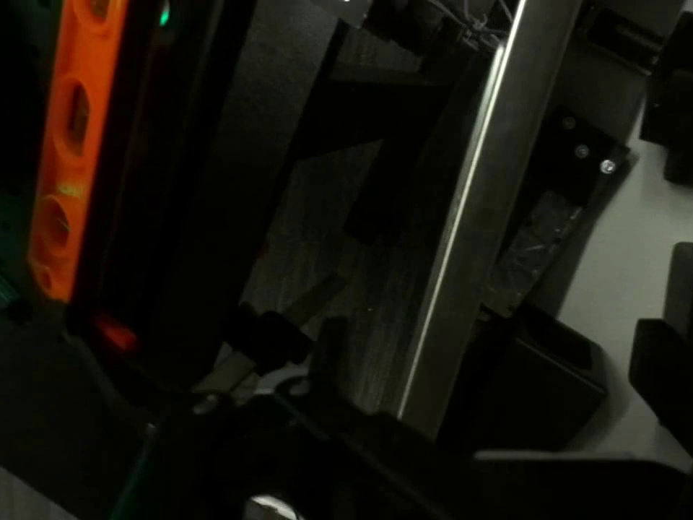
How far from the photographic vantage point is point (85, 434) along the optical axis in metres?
0.368

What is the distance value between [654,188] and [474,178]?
0.105 meters

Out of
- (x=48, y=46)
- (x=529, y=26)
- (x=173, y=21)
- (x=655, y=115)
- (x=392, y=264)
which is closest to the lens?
(x=529, y=26)

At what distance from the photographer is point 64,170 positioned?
25.2cm

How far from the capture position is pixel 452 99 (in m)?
0.950

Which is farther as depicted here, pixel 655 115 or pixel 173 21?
pixel 173 21

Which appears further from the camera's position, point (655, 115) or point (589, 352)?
point (589, 352)

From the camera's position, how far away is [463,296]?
0.194 metres

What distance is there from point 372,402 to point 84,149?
3.600 feet

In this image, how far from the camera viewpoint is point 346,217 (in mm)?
1086

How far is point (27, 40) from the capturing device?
267 mm

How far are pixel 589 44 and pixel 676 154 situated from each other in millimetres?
59

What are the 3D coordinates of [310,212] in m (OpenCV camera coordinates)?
(-0.076, -0.100, 1.135)

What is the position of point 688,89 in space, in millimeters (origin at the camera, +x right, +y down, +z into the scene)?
(129, -64, 190)

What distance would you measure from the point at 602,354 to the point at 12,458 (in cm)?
40.9

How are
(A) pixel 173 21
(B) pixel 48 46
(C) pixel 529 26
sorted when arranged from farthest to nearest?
(B) pixel 48 46, (A) pixel 173 21, (C) pixel 529 26

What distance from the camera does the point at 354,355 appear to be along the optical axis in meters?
1.217

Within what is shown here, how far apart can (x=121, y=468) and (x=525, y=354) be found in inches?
11.28

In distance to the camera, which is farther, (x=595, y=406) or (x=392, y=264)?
(x=392, y=264)

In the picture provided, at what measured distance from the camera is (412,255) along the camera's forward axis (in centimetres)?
108.9

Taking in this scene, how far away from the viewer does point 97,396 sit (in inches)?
13.78

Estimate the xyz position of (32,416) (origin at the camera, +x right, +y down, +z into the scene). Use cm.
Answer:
(-21.3, 10.7, 38.0)
